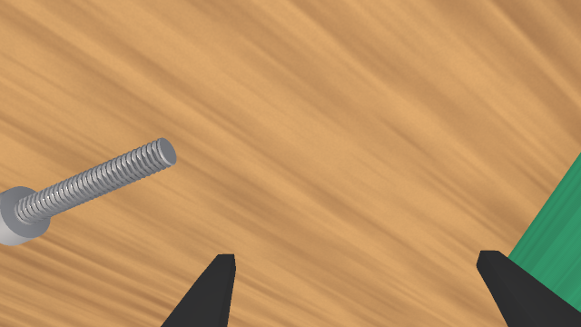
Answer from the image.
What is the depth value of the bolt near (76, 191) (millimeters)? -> Looks like 123 mm.
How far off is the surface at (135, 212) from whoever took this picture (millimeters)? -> I'd say 144 mm.
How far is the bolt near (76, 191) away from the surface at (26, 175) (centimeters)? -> 2.8 cm
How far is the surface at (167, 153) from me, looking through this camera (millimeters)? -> I'd say 120 mm.
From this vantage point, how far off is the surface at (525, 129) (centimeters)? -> Around 13.1 cm.
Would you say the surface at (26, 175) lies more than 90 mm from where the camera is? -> yes
